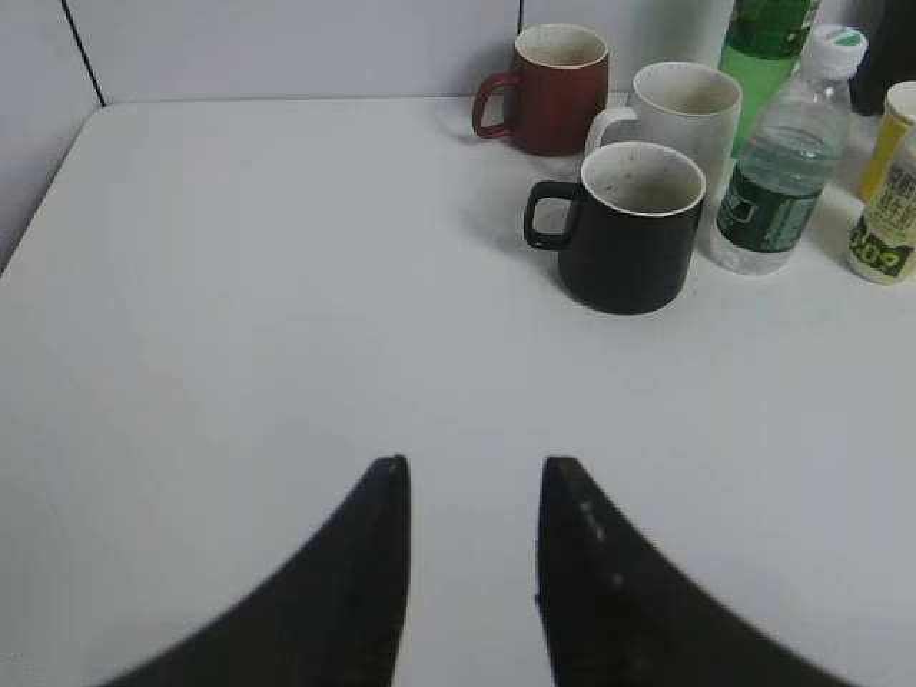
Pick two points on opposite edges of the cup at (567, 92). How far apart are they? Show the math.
Real size ≈ 9.0 cm
Edge pixels: (503, 73), (604, 104)
Apparent size = √((604 − 503)² + (104 − 73)²) = 106 px
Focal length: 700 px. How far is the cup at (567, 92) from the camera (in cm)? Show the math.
Depth = focal length × real size / apparent size = 700 × 9.0 / 106 = 59.4 cm
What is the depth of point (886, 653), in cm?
33.3
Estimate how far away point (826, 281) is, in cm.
51.0
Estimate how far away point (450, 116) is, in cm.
66.4
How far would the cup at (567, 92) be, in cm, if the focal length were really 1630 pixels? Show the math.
Depth = focal length × real size / apparent size = 1630 × 9.0 / 106 = 138.4 cm
